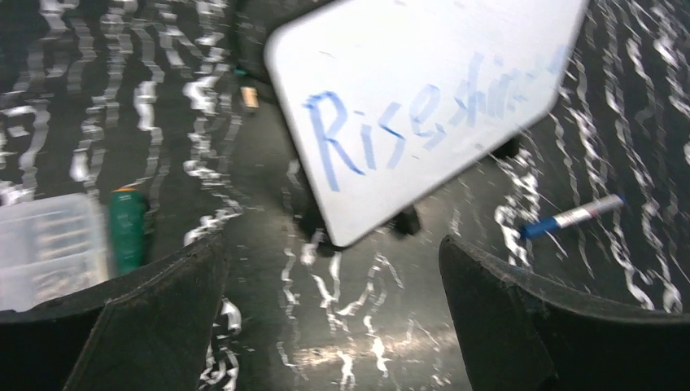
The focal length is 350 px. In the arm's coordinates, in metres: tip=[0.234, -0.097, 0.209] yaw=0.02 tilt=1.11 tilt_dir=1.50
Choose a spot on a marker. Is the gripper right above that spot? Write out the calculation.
Marker: pixel (578, 215)
Spot straight below the gripper: (297, 262)
Offset right in the picture ≈ 0.319 m
Offset up in the picture ≈ 0.055 m
Picture right, in the arm's axes = (cos(yaw), sin(yaw)) = (cos(0.02), sin(0.02)) = (1.000, 0.020)
Picture up, in the arm's axes = (-sin(yaw), cos(yaw)) = (-0.020, 1.000)
Move = offset right × picture right + offset up × picture up = 0.319 × (1.000, 0.020) + 0.055 × (-0.020, 1.000) = (0.318, 0.061) m
Target = tip + move = (0.234, -0.097) + (0.318, 0.061) = (0.552, -0.036) m
Distance to move = √(0.318² + 0.061²) = 0.324 m
Lined up (within 0.02 m)? 0.324 ≥ 0.02, so no
